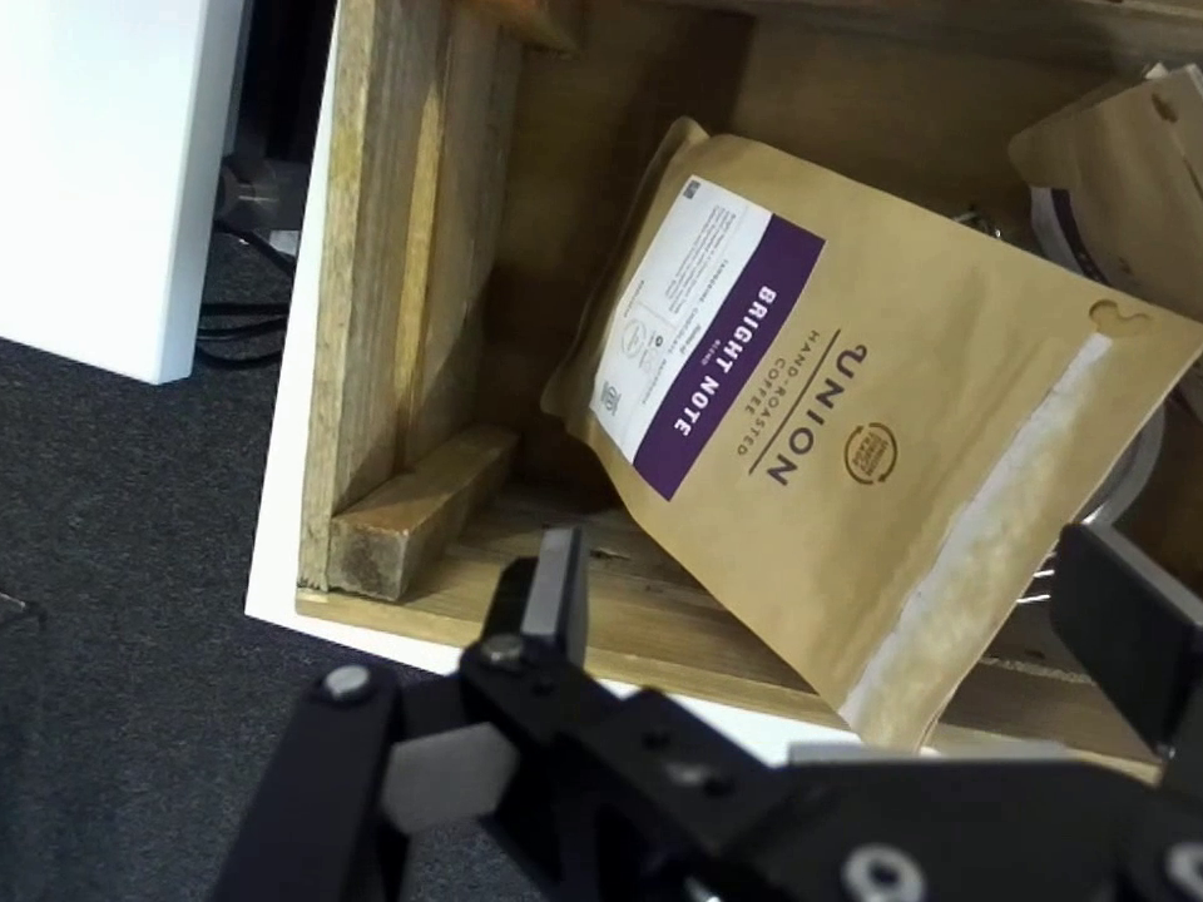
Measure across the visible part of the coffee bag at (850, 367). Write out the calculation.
True span ≈ 12.7 cm
Edges: (698, 581), (954, 222)
Span in pixels = sqrt((954 - 698)^2 + (581 - 222)^2) = 441 px
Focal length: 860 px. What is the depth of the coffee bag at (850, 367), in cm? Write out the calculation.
Distance = focal length * true span / span in pixels = 860 * 12.7 / 441 = 24.8 cm
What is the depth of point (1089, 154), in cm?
21.8
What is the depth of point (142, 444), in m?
1.29
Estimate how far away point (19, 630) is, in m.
1.40
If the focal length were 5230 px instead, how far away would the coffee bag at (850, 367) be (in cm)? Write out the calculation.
Distance = focal length * true span / span in pixels = 5230 * 12.7 / 441 = 150.6 cm
